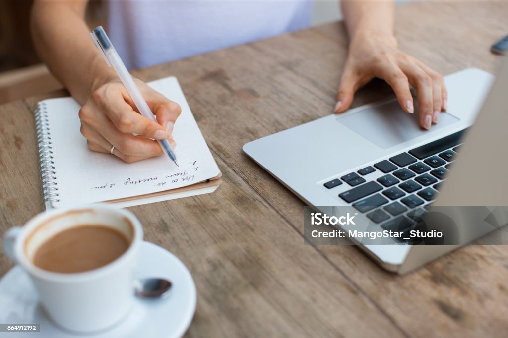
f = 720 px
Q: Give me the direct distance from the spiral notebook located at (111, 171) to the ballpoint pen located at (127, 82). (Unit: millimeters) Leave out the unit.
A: 80
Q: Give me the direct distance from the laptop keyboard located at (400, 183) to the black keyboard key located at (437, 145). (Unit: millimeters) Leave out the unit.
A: 75
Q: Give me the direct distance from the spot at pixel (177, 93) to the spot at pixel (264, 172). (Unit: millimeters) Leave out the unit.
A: 166
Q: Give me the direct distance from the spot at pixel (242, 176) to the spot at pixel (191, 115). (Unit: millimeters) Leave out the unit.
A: 113
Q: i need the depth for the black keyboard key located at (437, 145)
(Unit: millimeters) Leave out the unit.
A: 638
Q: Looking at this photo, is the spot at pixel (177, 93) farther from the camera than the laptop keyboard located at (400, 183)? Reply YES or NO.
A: YES
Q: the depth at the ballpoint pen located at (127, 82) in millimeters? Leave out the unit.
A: 628
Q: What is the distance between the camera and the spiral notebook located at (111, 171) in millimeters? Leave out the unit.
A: 621
